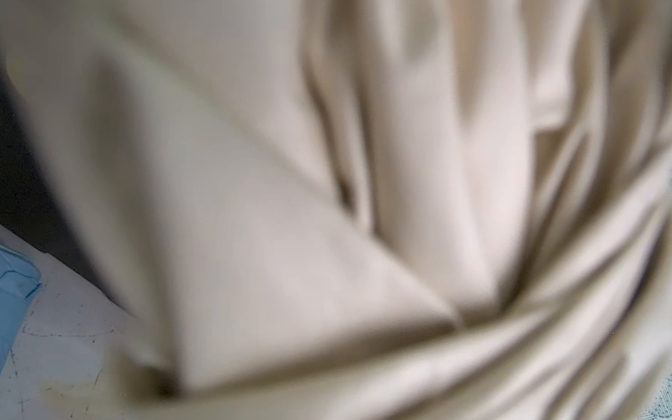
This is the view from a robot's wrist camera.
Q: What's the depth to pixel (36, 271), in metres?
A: 0.347
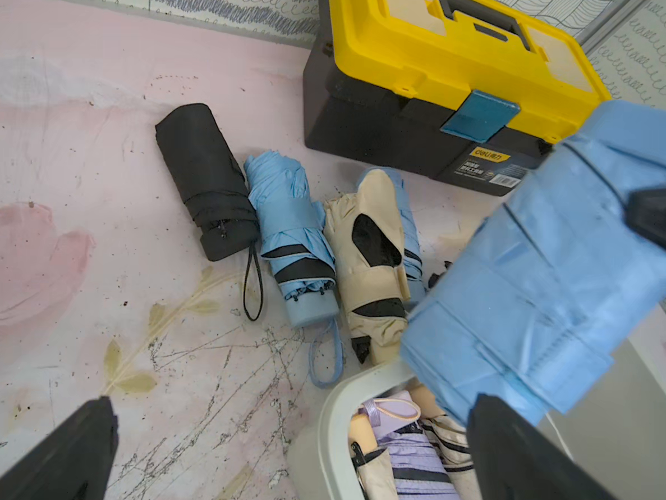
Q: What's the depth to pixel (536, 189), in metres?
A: 0.206
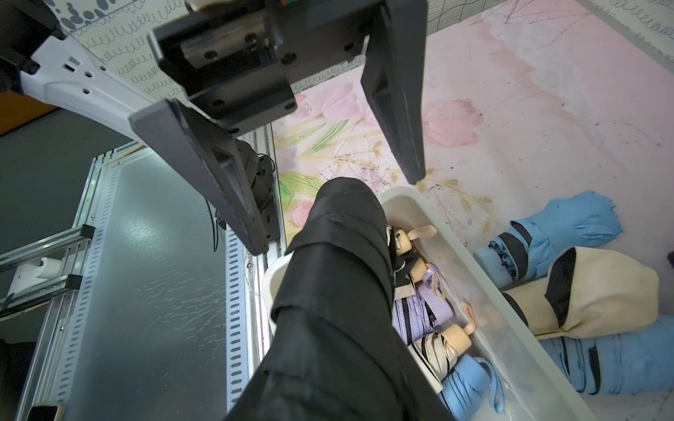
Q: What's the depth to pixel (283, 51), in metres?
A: 0.106
